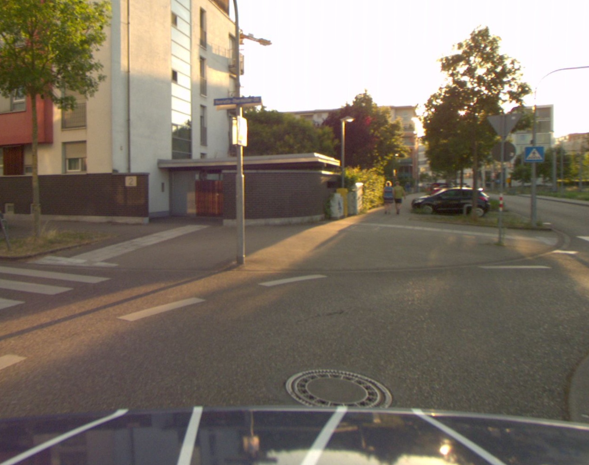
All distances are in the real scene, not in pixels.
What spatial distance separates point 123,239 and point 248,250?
4.04 m

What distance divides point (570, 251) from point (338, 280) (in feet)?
28.8

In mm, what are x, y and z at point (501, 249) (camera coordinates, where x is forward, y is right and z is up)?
(13633, 5472, -402)

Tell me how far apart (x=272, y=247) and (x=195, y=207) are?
7.79 meters

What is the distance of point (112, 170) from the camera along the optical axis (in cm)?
1548

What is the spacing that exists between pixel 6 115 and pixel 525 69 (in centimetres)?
2165

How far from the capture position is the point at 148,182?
1795 centimetres

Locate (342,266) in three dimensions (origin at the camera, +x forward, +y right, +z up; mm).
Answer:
(10347, 945, -761)

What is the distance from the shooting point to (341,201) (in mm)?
19130

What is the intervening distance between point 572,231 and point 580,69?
20.6ft

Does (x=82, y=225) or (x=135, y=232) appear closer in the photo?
(x=135, y=232)

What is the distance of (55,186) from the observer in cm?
1616

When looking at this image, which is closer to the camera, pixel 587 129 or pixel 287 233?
pixel 287 233

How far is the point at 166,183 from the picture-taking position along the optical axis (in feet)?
64.5

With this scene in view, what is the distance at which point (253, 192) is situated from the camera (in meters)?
15.0

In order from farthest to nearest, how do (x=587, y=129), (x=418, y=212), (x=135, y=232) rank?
(x=587, y=129), (x=418, y=212), (x=135, y=232)

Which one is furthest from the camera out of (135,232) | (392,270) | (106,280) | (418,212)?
(418,212)

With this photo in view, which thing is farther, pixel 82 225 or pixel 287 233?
pixel 82 225

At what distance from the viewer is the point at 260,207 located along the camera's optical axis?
49.5 feet

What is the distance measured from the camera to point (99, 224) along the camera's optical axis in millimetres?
15861

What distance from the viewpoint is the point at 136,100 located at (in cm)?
1677

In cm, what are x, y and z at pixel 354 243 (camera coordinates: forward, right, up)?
(1325, 154, -27)

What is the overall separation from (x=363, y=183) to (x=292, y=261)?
47.4 feet
